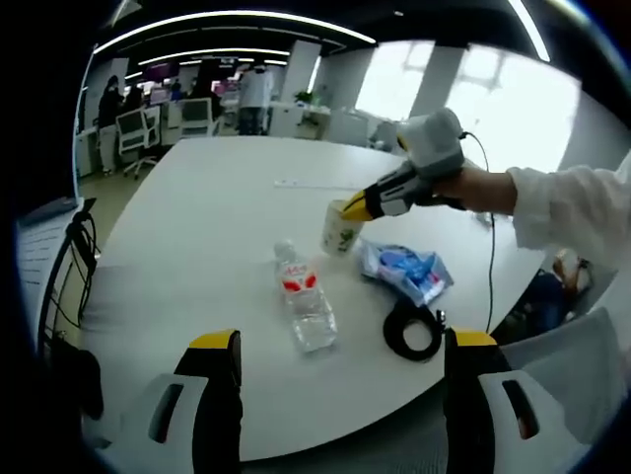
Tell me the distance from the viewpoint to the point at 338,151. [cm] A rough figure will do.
approx. 100cm
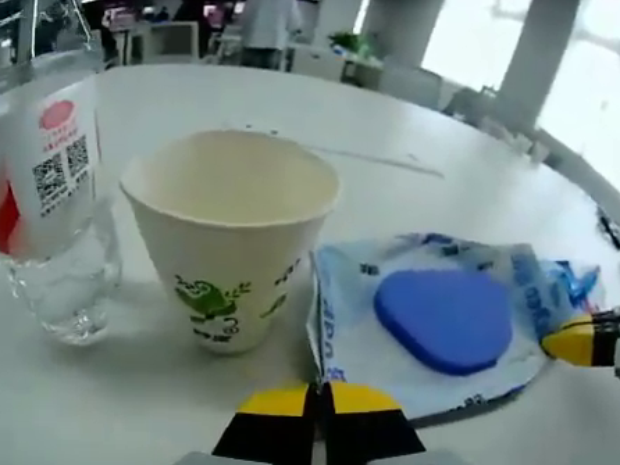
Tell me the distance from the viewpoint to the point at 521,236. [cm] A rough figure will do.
approx. 31cm
